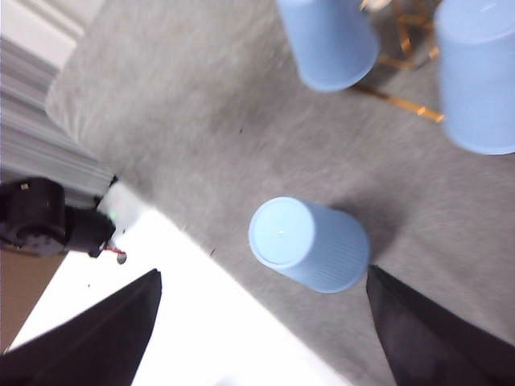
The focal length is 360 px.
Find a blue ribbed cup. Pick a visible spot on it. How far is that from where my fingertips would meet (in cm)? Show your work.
Where the fingertips would meet: pixel (266, 278), depth: about 12.3 cm
Blue ribbed cup: pixel (315, 244), depth: about 26.7 cm
Ahead = object depth - fingertip depth = 26.7 - 12.3 = 14.4 cm
Right of the fingertips: about 3.7 cm
Down from the fingertips: about 0.9 cm
Total distance = sqrt(ahead^2 + right^2 + down^2) = sqrt(14.4^2 + 3.7^2 + 0.9^2) = 14.9 cm
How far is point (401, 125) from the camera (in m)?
0.37
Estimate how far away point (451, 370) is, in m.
0.08
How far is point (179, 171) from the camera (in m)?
0.50
